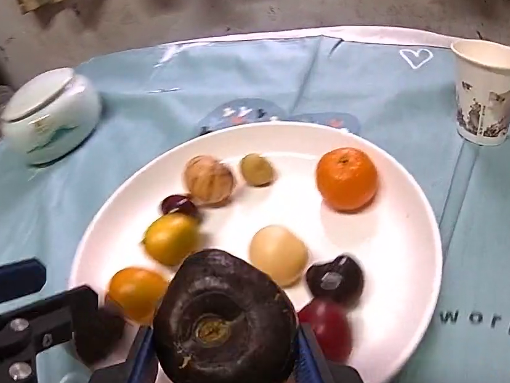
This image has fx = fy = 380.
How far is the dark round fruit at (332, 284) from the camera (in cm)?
22.1
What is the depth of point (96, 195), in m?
0.37
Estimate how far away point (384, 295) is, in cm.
21.9
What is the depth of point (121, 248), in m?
0.29
